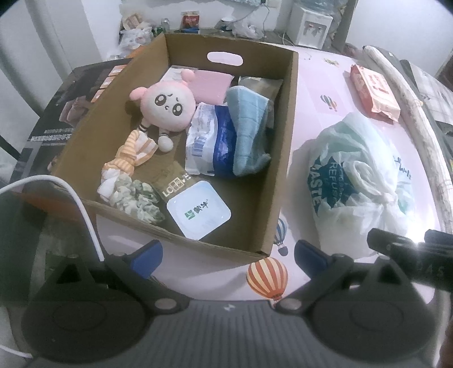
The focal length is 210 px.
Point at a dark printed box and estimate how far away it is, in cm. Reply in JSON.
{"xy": [65, 107], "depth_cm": 47.7}
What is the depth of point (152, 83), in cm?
38.3
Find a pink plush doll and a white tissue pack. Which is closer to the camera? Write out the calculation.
Pink plush doll: pixel (168, 106), depth ~ 30.8 cm
White tissue pack: pixel (198, 212), depth ~ 25.3 cm
Comparison: 25.3 < 30.8
Closer: white tissue pack
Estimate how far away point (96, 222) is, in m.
0.315
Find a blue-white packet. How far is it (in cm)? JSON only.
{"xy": [209, 138], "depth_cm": 30.9}
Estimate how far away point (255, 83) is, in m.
0.368
